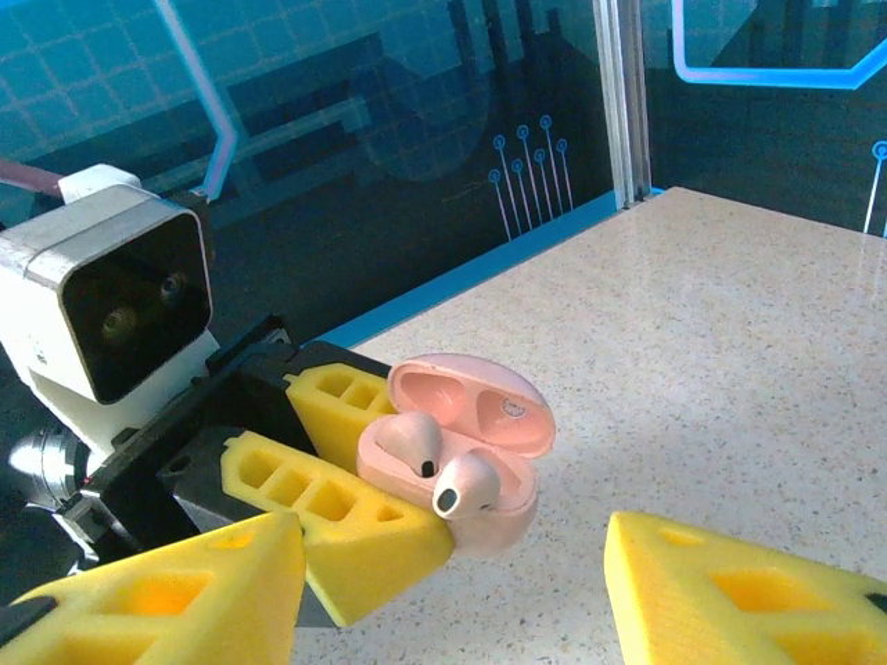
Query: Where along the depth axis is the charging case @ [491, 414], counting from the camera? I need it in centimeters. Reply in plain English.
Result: Relative to the camera, the charging case @ [491, 414] sits at a depth of 14.5 cm.
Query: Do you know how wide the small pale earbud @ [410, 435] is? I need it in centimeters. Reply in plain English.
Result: To fit around the small pale earbud @ [410, 435], the fingers should spread 1.6 cm.
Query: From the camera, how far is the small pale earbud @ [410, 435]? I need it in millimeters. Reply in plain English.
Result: The depth of the small pale earbud @ [410, 435] is 135 mm.
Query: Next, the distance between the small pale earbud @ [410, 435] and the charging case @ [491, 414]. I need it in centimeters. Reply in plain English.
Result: The 3D distance between the small pale earbud @ [410, 435] and the charging case @ [491, 414] comes to 2.3 cm.
